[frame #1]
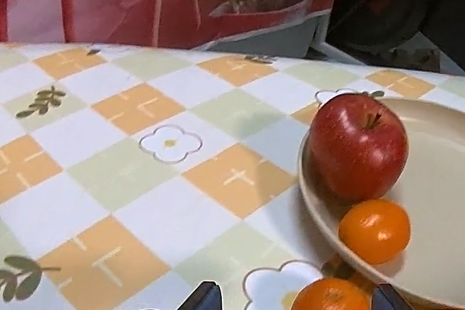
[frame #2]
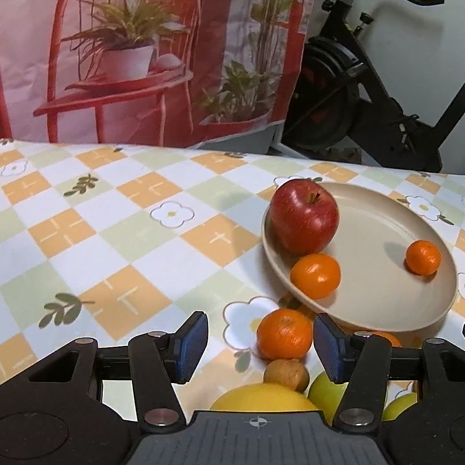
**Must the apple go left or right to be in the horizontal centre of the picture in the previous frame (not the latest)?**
left

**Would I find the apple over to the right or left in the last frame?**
right

